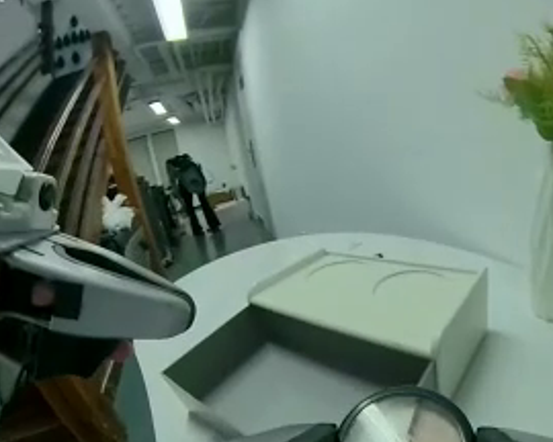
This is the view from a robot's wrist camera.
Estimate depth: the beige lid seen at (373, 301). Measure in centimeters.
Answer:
The beige lid seen at (373, 301) is at a depth of 29.2 cm.
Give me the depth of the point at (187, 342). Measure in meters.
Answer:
The point at (187, 342) has a depth from the camera of 0.459 m.
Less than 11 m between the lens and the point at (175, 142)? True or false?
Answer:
true
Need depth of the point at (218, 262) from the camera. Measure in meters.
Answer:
The z-distance from the camera to the point at (218, 262) is 0.797 m.
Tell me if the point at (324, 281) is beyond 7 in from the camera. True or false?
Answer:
true
